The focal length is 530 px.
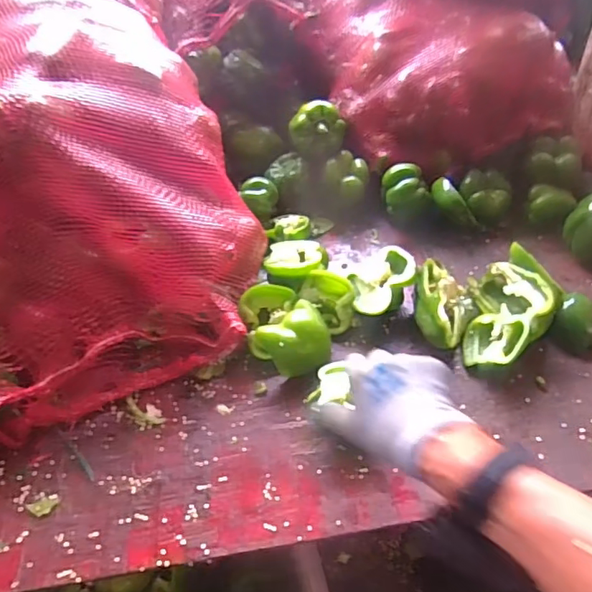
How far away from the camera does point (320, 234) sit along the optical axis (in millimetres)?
813

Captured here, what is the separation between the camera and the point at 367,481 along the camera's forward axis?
1.806 ft

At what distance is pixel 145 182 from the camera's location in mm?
614

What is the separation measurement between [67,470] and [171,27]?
2.322ft

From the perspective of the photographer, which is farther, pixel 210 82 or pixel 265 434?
pixel 210 82

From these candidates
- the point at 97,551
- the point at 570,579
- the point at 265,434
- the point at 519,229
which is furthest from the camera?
the point at 519,229

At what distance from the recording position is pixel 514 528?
1.147ft

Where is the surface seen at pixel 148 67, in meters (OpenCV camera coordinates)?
(-0.185, -0.287, 0.668)

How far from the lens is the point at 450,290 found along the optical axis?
2.197ft

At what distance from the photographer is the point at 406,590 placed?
79.0cm

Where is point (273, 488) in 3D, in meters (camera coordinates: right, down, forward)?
(-0.023, 0.195, 0.542)

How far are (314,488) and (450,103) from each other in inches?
22.77

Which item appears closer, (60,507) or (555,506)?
(555,506)

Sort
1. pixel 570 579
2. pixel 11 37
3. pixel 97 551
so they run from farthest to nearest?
pixel 11 37
pixel 97 551
pixel 570 579

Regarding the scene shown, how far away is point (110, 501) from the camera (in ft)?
1.757

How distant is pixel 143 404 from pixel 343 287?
27.7 cm

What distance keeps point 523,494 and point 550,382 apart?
0.309 meters

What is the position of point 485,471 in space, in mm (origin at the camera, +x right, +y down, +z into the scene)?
(130, 120, 369)

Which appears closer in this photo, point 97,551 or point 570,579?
point 570,579

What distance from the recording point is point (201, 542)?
506 mm

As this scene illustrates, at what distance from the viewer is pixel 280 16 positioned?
880mm

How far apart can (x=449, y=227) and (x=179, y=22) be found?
0.559 metres

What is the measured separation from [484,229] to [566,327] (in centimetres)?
20.7
